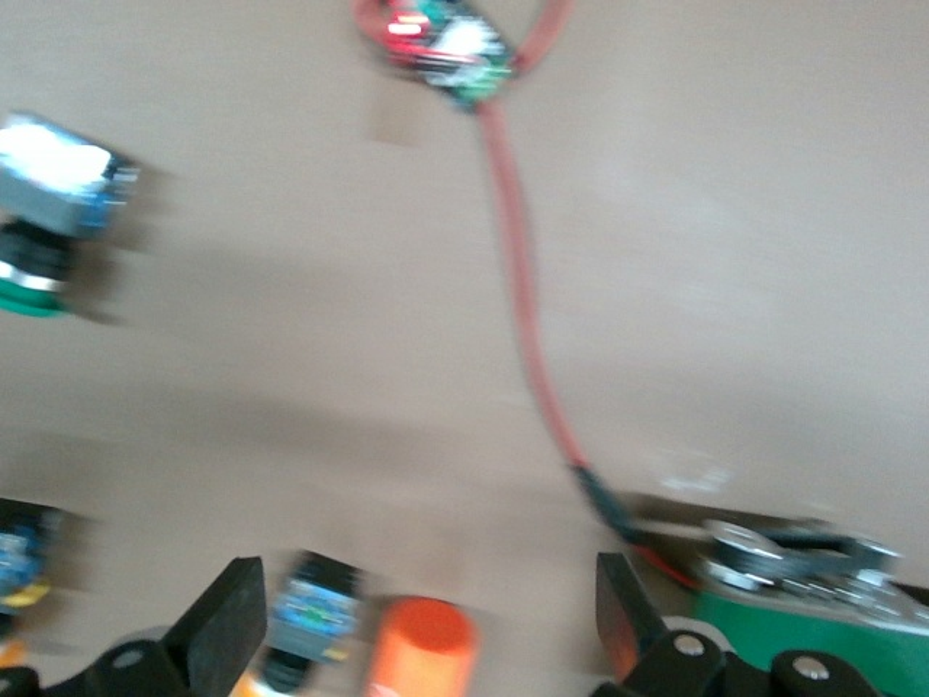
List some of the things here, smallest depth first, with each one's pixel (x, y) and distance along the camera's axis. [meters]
- circuit board: [452, 47]; 0.248 m
- orange plastic cylinder: [424, 648]; 0.276 m

